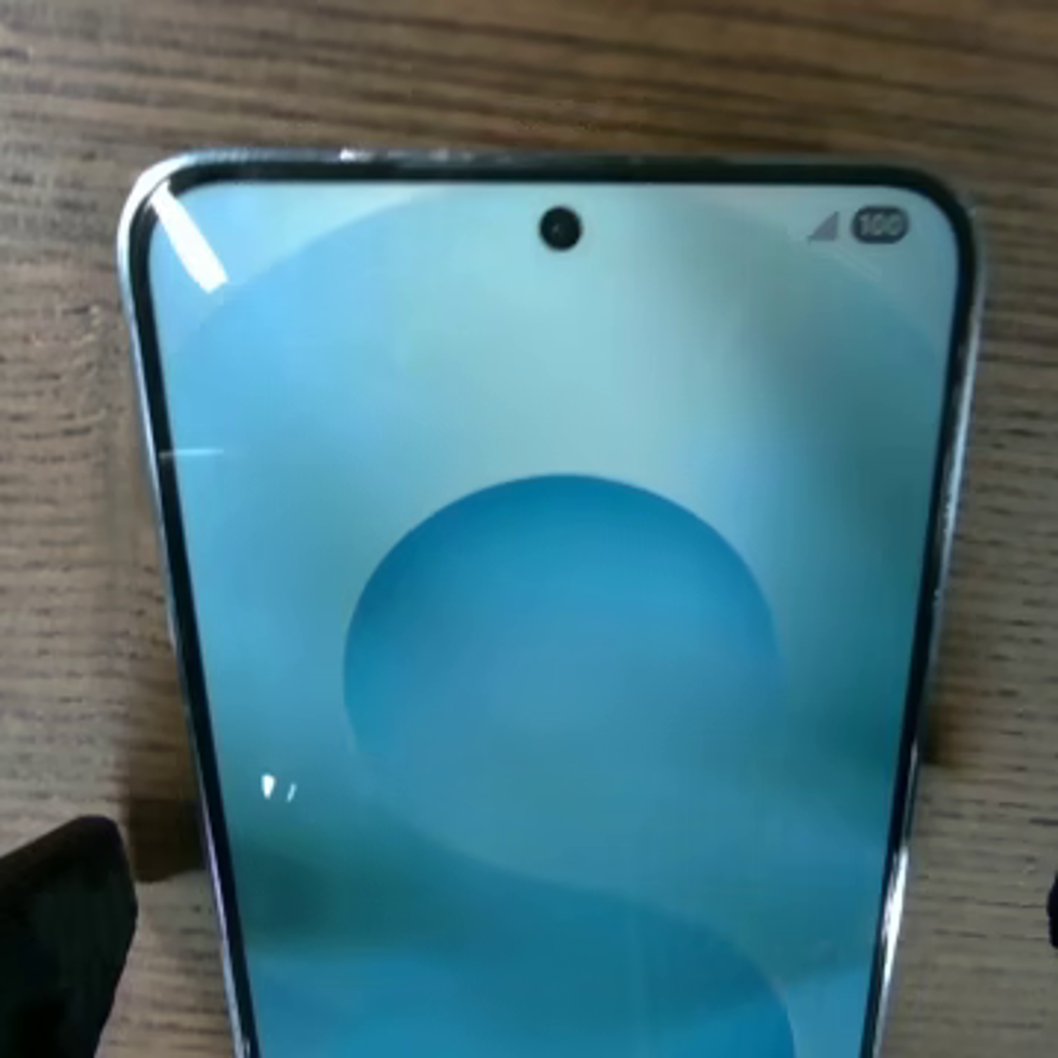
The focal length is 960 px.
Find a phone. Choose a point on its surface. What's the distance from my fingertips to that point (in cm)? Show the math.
Where the fingertips would meet: at (592, 868), depth ≈ 9.5 cm
Phone: at (556, 392), depth ≈ 8.4 cm
Ahead = object depth - fingertip depth = 8.4 - 9.5 = -1.1 cm
Right of the fingertips ≈ -0.3 cm
Down from the fingertips ≈ -4.6 cm
Total distance = √(ahead² + right² + down²) = √((-1.1)² + (-0.3)² + (-4.6)²) = 4.7 cm
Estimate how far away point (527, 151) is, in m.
0.082
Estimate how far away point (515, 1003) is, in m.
0.104
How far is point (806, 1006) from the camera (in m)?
0.108
